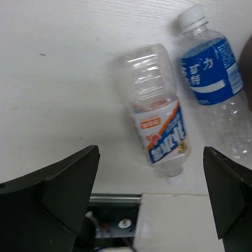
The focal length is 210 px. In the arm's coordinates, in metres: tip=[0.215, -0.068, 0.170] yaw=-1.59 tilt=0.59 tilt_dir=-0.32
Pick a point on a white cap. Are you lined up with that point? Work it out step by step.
White cap: at (192, 19)
Where the gripper would land: (137, 115)
Error right in the image ≈ 0.067 m
Error up in the image ≈ 0.106 m
Image right, in the arm's axes = (cos(yaw), sin(yaw)) = (cos(-1.59), sin(-1.59)) = (-0.019, -1.000)
Image up, in the arm's axes = (-sin(yaw), cos(yaw)) = (1.000, -0.019)
Move = error right * image right + error up * image up = 0.067 * (-0.019, -1.000) + 0.106 * (1.000, -0.019) = (0.105, -0.069) m
Target = tip + move = (0.215, -0.068) + (0.105, -0.069) = (0.320, -0.137) m
Length of the move = sqrt(0.105^2 + (-0.069)^2) = 0.126 m
Lined up (within 0.02 m)? 0.126 >= 0.02, so no
